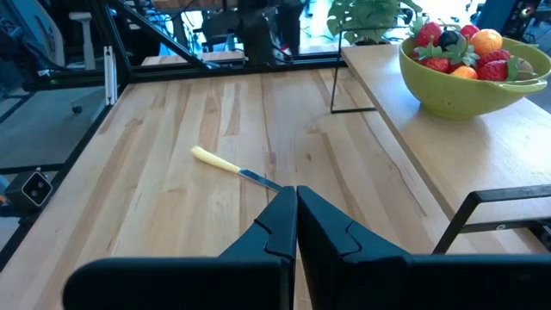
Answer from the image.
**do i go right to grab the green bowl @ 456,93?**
yes

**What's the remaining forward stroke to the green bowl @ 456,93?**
19.2 centimetres

